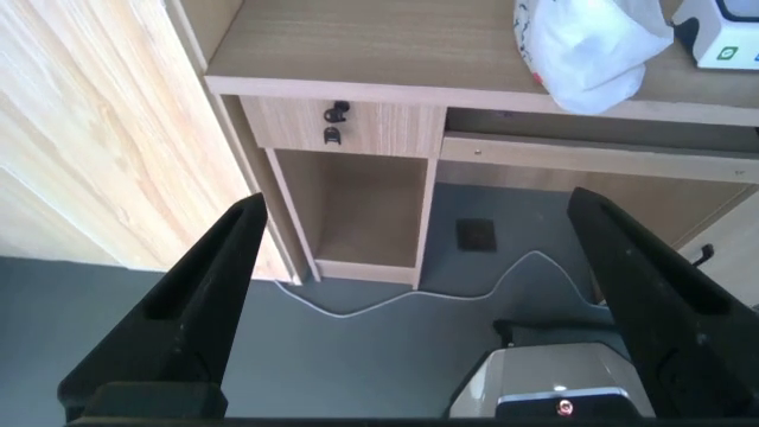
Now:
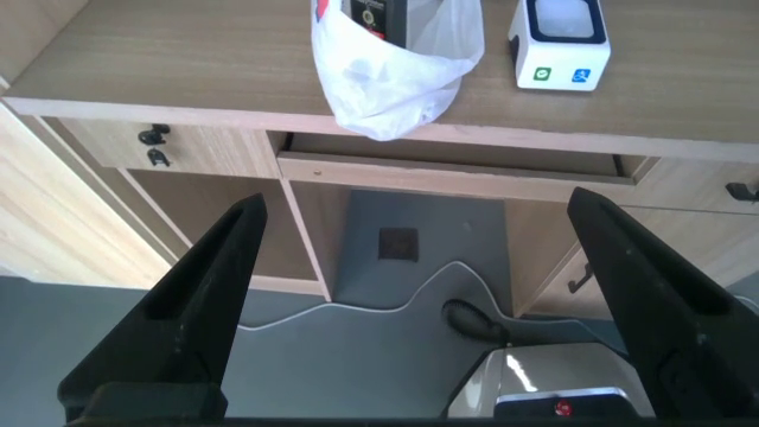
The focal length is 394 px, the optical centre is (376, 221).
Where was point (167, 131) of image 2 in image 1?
[347, 108]
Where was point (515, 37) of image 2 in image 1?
[689, 20]
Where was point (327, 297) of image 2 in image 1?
[415, 285]
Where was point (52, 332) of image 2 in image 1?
hidden
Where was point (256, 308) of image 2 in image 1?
[347, 297]
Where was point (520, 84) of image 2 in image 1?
[700, 64]
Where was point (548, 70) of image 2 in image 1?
[734, 49]
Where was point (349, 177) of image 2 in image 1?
[506, 156]
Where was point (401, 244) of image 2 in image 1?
[478, 235]
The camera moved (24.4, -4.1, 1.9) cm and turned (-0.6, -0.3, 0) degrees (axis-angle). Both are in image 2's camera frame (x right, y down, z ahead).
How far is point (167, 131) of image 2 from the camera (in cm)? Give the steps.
Same point in image 1: (347, 108)
Lens distortion: small
Corrected for the turn = (347, 108) rotated by (0.6, 0.3, 0) degrees = (349, 104)
Disparity in x = 349 − 167 = 182 px
Pixels from centre = 349 − 376 = -27 px
Depth = (focal length × move right − pixels from centre × move ahead) / disparity = (394 × 24.4 − (-27) × 1.9) / 182 = (9613.6 − (-51.3)) / 182 = 9664.9 / 182 = 53.1 cm
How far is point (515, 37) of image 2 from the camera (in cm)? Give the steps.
Same point in image 1: (689, 20)
Lens distortion: small
Corrected for the turn = (689, 20) rotated by (0.6, 0.3, 0) degrees = (694, 14)
Disparity in x = 694 − 515 = 179 px
Pixels from centre = 694 − 376 = 318 px
Depth = (focal length × move right − pixels from centre × move ahead) / disparity = (394 × 24.4 − 318 × 1.9) / 179 = (9613.6 − 604.2) / 179 = 9009.4 / 179 = 50.3 cm
